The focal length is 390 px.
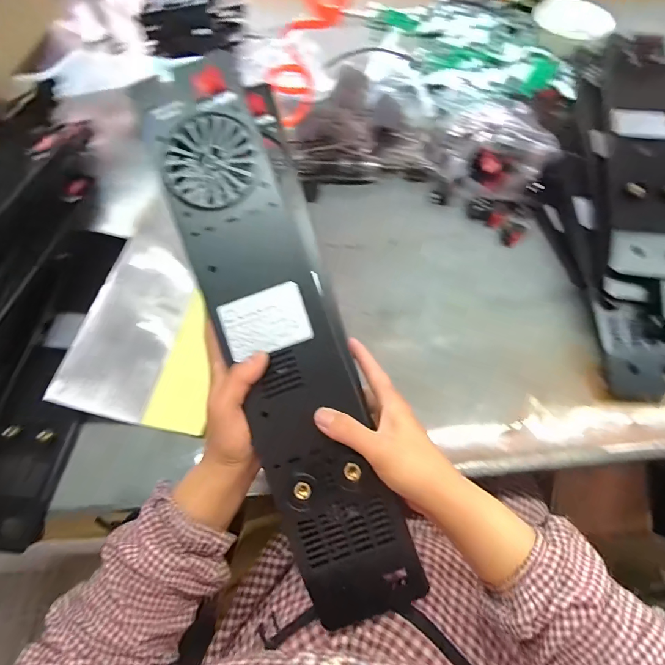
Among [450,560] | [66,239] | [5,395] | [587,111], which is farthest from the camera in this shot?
[587,111]

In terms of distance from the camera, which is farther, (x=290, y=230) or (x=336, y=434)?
(x=290, y=230)

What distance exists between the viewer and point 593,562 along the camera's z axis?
0.935ft

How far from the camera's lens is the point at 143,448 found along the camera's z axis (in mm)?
495

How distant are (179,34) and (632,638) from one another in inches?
38.37

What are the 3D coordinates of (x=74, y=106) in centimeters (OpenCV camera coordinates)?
(-41.3, -36.1, 61.8)

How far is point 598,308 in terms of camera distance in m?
0.508

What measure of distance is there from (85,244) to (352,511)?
1.759ft

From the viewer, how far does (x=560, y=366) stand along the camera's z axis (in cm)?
51.3

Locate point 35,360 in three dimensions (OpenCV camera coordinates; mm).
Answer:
(-384, 37, 501)

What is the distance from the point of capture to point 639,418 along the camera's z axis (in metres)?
0.484

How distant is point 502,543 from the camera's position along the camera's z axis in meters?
0.285

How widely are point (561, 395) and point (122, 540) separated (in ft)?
1.701

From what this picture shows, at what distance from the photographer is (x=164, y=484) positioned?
341 millimetres

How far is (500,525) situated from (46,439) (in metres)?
0.502

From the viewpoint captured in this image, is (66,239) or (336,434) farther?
(66,239)

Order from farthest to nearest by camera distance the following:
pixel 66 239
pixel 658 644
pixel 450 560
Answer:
1. pixel 66 239
2. pixel 450 560
3. pixel 658 644

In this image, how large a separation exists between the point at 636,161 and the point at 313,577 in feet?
2.157

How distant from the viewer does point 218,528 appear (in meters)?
0.338

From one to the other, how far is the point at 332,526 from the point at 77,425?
0.359 m

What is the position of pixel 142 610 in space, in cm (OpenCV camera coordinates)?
(-15.6, 22.7, 31.7)

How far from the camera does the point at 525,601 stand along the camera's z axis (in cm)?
26.8

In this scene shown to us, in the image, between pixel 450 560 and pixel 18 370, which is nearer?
pixel 450 560
